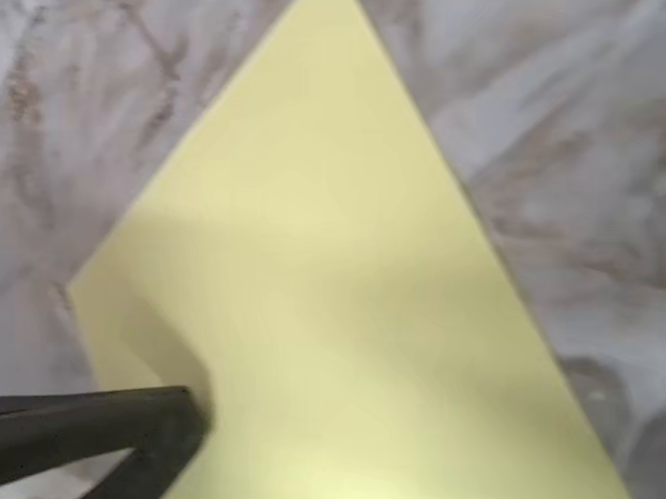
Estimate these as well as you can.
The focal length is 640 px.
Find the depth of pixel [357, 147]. 145 mm
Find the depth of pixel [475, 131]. 128 mm
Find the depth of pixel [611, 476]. 114 mm
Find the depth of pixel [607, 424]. 114 mm
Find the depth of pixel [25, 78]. 238 mm
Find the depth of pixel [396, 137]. 139 mm
